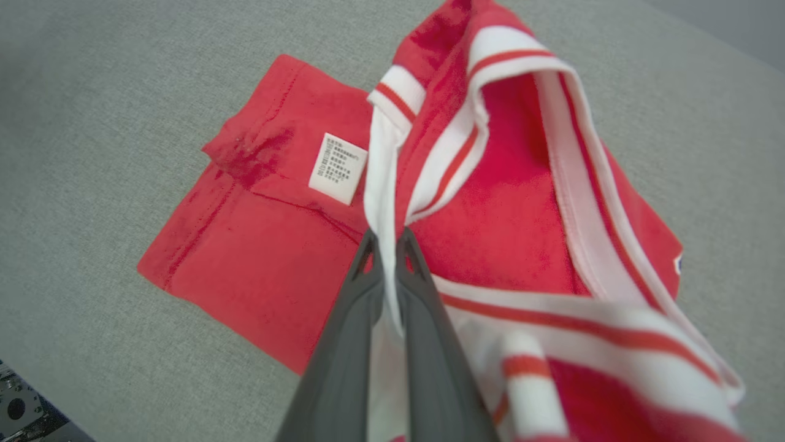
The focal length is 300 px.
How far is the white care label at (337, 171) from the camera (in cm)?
16.3
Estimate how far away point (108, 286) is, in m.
0.17
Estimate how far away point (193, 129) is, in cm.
18.8
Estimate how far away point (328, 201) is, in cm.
16.5
